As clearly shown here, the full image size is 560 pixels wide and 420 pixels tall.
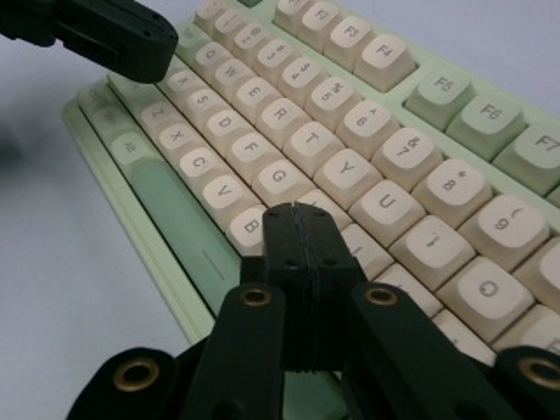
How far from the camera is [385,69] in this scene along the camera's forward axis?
0.15 meters

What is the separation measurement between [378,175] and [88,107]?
14.3 centimetres

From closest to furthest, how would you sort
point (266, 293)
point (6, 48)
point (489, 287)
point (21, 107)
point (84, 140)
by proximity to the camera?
point (266, 293), point (489, 287), point (84, 140), point (21, 107), point (6, 48)

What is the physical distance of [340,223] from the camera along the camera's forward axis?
0.417ft

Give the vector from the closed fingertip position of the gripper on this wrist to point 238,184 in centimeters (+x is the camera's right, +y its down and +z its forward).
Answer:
(-1.8, -1.6, 2.8)

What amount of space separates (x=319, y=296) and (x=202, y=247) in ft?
0.23

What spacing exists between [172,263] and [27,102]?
18.9 centimetres

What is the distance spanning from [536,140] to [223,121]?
110mm

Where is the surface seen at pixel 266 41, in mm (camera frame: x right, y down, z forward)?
(-6, -78, 175)

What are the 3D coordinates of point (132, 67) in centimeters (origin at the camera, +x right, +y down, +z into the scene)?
(-5.7, -5.5, 14.4)

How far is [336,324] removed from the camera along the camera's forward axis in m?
0.07

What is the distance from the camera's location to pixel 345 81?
0.493 ft

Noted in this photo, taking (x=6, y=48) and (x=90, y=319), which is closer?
(x=90, y=319)

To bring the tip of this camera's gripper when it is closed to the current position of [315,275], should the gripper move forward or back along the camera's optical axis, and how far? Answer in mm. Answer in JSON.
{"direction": "back", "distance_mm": 44}

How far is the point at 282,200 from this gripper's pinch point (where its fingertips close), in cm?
2.3

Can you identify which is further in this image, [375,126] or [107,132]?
[107,132]

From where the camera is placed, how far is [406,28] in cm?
21.5

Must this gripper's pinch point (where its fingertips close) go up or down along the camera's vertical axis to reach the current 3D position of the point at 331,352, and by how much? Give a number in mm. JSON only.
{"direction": "down", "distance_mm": 21}

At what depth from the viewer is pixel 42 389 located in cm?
14.1

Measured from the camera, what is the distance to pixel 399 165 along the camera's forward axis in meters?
0.13

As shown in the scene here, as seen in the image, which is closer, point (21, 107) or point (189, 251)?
point (189, 251)

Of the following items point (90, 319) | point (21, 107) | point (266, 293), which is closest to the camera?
point (266, 293)

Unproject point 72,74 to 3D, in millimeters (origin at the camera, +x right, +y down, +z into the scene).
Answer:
(-140, -91, 248)

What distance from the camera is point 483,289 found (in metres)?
0.11

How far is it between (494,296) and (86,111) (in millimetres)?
186

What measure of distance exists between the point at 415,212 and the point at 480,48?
0.13 meters

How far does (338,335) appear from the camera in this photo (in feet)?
0.24
